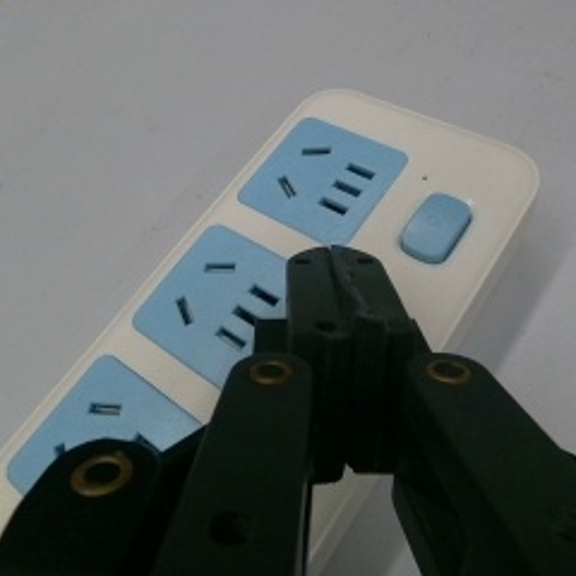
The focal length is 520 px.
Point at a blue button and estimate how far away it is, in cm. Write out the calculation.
Pixel: (435, 229)
Edges: (414, 213), (456, 241)
Span in the image = √((456 − 414)² + (241 − 213)²) = 50 px
Actual span ≈ 1.2 cm
Distance from the camera = focal length × actual span / span in the image = 520 × 1.2 / 50 = 12.5 cm
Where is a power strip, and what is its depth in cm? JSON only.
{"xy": [368, 178], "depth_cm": 13.5}
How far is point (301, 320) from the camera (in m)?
0.082
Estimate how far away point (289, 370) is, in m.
0.074
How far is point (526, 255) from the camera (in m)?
0.143
